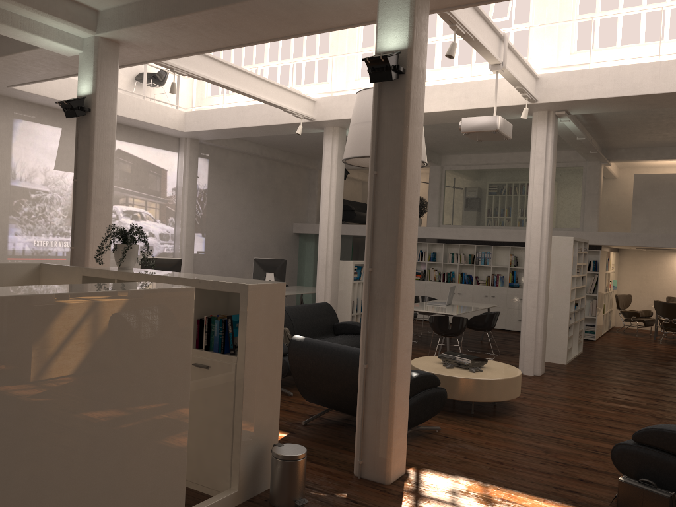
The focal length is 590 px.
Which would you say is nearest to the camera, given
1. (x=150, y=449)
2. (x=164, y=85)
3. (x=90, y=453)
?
(x=90, y=453)

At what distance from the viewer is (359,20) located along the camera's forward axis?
7.03 m

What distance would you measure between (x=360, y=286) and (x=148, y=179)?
618cm

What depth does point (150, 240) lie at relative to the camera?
15.4 m

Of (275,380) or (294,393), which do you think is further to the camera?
(294,393)

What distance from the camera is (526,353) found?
11113 mm

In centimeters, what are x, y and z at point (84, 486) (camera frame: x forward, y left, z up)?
(375, 163, -149)

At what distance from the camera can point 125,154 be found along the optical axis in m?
14.6

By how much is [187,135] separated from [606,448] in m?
12.5

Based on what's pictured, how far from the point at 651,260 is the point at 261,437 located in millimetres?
17777

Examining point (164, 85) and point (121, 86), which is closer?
point (121, 86)

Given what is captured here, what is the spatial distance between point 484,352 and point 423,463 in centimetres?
748

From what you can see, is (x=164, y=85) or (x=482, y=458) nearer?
(x=482, y=458)

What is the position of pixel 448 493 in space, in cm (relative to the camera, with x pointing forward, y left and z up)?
(552, -104, -226)

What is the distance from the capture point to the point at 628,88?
965 cm

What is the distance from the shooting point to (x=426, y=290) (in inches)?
731

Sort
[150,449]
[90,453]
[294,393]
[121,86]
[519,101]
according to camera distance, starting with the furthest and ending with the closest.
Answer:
[121,86], [519,101], [294,393], [150,449], [90,453]

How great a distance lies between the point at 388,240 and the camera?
18.6 feet

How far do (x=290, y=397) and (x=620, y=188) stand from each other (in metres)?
15.7

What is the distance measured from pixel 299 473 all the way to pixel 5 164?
1034 centimetres

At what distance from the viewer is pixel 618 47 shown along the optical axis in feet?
35.4

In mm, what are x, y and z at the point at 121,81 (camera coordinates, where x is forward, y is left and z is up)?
(14435, 5331, 4240)

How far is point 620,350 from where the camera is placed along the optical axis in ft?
48.3
